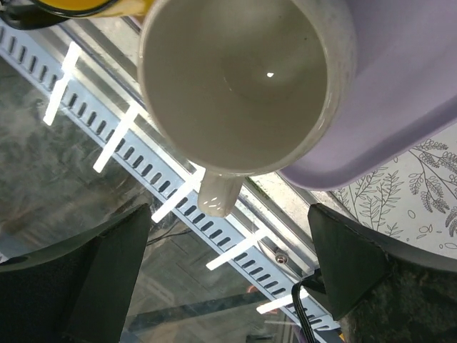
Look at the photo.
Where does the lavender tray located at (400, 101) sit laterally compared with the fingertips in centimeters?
10.2 cm to the right
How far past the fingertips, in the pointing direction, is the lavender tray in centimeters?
around 5.8 cm
